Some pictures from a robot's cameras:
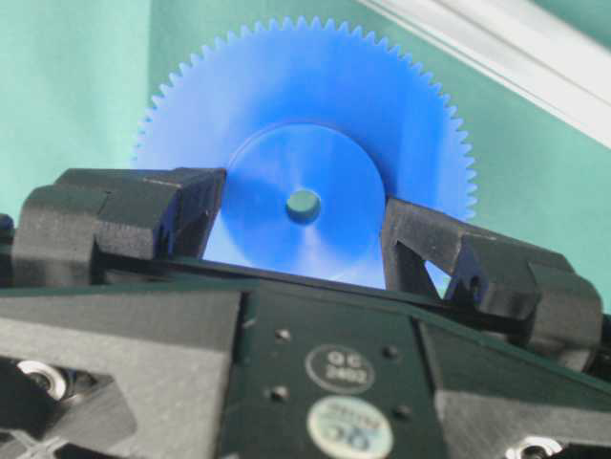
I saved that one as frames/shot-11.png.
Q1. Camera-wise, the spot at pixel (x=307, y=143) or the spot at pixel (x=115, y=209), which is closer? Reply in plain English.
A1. the spot at pixel (x=115, y=209)

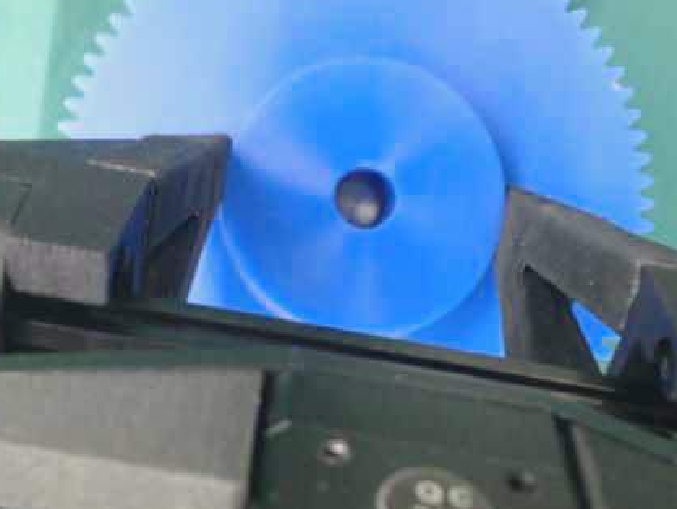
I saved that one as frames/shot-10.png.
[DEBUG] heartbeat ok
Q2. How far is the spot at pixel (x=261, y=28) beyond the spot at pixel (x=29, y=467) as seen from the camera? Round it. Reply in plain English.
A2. Just about 9 centimeters.

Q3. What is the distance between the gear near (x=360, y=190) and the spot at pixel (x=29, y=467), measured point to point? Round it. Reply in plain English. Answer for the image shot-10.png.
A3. Around 10 centimeters, point to point.

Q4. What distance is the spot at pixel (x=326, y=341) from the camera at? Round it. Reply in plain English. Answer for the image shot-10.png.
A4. Its depth is about 13 centimeters.

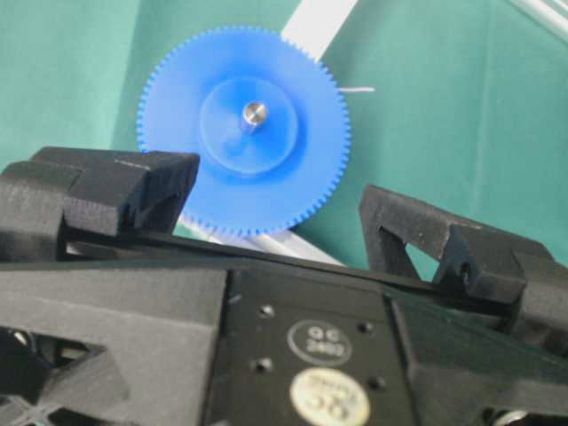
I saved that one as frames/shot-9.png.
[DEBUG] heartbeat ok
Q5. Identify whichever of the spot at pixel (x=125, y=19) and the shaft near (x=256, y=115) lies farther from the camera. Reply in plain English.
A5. That would be the spot at pixel (x=125, y=19).

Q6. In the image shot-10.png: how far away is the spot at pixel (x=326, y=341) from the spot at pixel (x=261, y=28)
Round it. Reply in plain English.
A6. 7 centimeters

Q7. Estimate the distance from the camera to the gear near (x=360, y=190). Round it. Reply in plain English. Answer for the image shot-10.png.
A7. That's 18 centimeters.

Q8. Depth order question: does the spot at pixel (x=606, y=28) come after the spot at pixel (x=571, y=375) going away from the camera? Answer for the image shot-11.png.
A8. Yes.

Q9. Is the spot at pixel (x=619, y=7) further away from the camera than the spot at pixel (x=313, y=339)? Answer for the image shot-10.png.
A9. Yes.

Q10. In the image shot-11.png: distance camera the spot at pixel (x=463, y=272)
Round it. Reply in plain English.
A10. Its depth is about 13 centimeters.

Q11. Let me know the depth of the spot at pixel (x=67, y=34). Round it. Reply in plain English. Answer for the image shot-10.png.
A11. The spot at pixel (x=67, y=34) sits about 27 centimeters away.

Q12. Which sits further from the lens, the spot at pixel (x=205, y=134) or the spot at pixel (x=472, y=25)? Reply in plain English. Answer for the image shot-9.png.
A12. The spot at pixel (x=472, y=25) is more distant.

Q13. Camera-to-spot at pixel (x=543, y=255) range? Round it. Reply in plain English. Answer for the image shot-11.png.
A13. 13 centimeters from the camera.

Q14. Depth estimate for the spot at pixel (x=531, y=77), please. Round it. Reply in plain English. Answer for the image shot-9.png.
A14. The spot at pixel (x=531, y=77) sits about 39 centimeters away.

